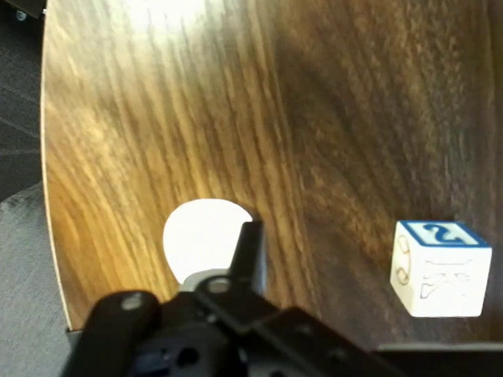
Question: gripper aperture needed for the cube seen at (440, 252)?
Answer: That'd be about 4.0 centimetres.

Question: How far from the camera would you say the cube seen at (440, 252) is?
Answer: Somewhere near 18.7 centimetres.

